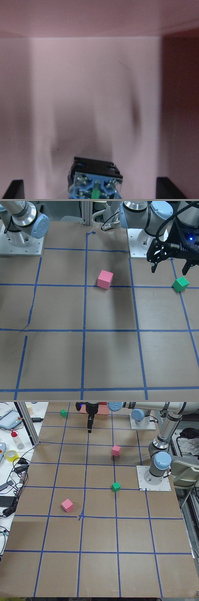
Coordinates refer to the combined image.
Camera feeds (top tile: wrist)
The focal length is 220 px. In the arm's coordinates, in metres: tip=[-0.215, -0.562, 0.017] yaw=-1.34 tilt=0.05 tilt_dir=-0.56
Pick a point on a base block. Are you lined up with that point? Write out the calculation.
Base block: at (95, 189)
Spot straight below the gripper: (88, 182)
Gap right in the picture: about 0.003 m
Gap up in the picture: about 0.001 m
Picture right, in the arm's axes = (cos(yaw), sin(yaw)) = (cos(-1.34), sin(-1.34)) = (0.229, -0.973)
Picture up, in the arm's axes = (-sin(yaw), cos(yaw)) = (0.973, 0.229)
Move = gap right * picture right + gap up * picture up = 0.003 * (0.229, -0.973) + 0.001 * (0.973, 0.229) = (0.002, -0.003) m
Target = tip + move = (-0.215, -0.562) + (0.002, -0.003) = (-0.213, -0.565) m
Distance to move = sqrt(0.002^2 + (-0.003)^2) = 0.004 m
Lined up (within 0.02 m)? 0.004 < 0.02, so yes
